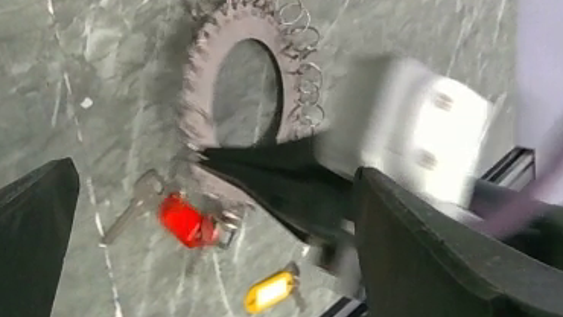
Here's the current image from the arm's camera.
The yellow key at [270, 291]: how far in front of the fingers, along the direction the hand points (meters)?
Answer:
0.100 m
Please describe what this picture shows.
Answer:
A wrist-mounted or hand-held camera looks down at an oval, ring-shaped object edged with metal loops, with a red tag and a yellow tag nearby and a blurred black and white device in front.
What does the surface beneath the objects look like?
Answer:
The surface is grey with pale, marble-like veins.
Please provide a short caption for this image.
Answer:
Gripper above key tags and looped ring
